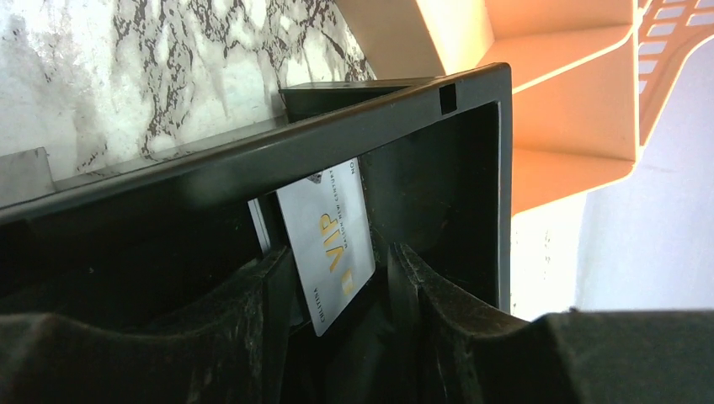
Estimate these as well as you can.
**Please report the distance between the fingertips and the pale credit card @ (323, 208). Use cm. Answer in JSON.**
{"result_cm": 2.0}

